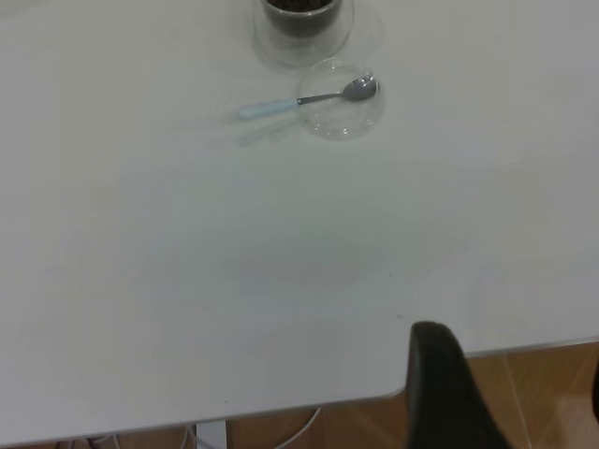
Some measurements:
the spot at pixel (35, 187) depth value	54 centimetres
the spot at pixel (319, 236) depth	51 centimetres
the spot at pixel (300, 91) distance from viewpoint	57 centimetres
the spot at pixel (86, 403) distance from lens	46 centimetres
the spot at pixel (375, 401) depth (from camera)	46 centimetres
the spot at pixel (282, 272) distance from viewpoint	50 centimetres
